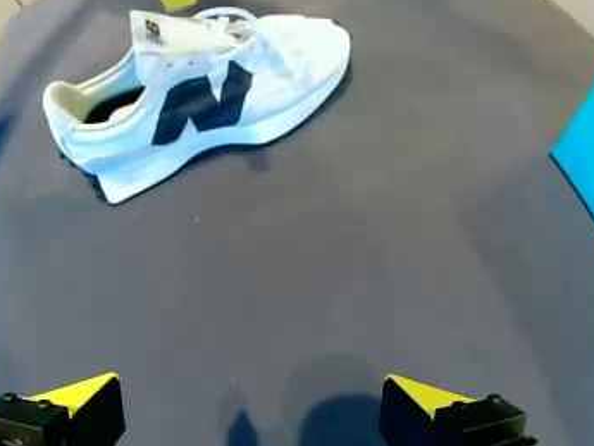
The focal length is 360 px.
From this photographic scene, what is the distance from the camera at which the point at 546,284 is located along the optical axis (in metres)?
0.251

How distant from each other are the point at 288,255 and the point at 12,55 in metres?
0.715

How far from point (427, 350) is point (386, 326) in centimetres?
3.7

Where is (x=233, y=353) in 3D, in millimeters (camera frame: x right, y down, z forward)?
(-46, 97, 254)

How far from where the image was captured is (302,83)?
0.304 meters

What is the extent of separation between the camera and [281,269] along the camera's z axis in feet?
0.914

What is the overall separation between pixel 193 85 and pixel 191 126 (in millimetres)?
39

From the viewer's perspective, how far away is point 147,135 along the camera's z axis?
270mm

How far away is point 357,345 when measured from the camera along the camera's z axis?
249mm

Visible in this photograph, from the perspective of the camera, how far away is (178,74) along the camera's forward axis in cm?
25.0

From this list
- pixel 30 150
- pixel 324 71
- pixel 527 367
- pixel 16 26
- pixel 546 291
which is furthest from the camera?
pixel 16 26

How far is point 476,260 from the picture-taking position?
267mm

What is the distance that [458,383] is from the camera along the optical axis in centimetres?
22.9

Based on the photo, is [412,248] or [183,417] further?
[412,248]

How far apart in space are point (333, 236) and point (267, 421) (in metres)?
0.149

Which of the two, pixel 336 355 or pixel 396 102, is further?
pixel 396 102

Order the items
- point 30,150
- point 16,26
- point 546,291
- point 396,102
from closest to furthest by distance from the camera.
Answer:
point 546,291, point 396,102, point 30,150, point 16,26

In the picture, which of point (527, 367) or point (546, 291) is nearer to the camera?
point (527, 367)

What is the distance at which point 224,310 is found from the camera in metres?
0.268

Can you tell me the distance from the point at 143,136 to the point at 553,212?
0.368 m

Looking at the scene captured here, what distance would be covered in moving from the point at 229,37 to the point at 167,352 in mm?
257

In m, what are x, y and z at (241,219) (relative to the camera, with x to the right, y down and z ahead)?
(-0.046, -0.003, 0.300)

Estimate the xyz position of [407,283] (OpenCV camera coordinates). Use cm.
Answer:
(8.5, 4.5, 26.5)
